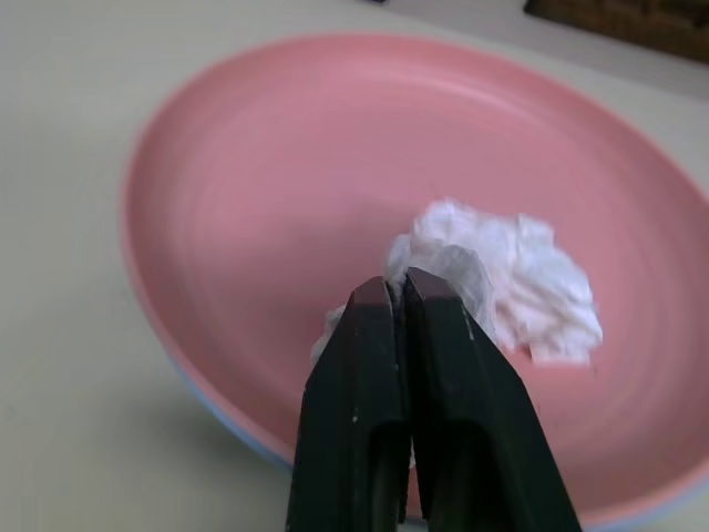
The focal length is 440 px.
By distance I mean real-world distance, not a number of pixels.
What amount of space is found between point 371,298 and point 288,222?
8.5 centimetres

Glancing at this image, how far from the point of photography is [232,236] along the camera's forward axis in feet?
0.487

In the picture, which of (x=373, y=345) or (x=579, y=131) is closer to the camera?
(x=373, y=345)

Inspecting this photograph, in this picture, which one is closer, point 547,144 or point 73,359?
point 73,359

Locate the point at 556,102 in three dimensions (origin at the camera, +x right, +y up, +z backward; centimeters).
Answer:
(9.5, 7.4, -20.4)

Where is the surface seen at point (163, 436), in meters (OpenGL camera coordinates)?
(-0.047, -0.044, -0.110)

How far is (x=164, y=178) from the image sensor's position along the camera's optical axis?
0.146 meters

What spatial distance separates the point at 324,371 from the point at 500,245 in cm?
9.0

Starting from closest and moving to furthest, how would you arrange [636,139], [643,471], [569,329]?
1. [643,471]
2. [569,329]
3. [636,139]

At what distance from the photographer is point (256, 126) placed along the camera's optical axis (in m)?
0.182

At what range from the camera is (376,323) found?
0.232ft

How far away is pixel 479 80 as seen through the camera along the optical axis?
0.213 m

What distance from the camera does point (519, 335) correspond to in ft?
0.439

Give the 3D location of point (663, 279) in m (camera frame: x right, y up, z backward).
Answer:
(0.108, -0.006, -0.151)

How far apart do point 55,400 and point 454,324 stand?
0.108 meters

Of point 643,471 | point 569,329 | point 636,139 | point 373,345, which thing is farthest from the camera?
point 636,139

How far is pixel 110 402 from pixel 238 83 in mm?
127

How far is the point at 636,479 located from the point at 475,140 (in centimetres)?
15.3

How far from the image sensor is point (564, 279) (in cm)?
13.7

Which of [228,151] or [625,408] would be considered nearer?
[625,408]

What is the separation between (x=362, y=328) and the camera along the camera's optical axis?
0.229ft

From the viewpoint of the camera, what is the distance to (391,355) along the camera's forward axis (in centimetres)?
6.6

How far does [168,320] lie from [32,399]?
0.044 metres
